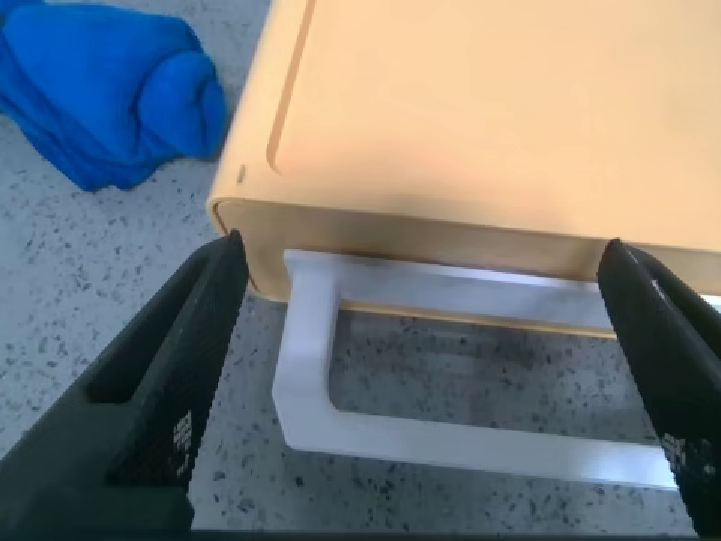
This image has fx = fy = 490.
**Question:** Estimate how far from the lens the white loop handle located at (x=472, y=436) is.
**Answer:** 0.138 m

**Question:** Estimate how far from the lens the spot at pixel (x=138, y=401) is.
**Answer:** 0.078 m

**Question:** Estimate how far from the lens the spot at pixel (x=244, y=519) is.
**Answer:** 0.167 m

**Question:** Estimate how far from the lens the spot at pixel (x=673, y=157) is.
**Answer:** 0.143 m

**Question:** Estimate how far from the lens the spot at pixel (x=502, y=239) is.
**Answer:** 0.130 m

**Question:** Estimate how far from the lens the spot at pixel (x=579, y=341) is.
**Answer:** 0.193 m

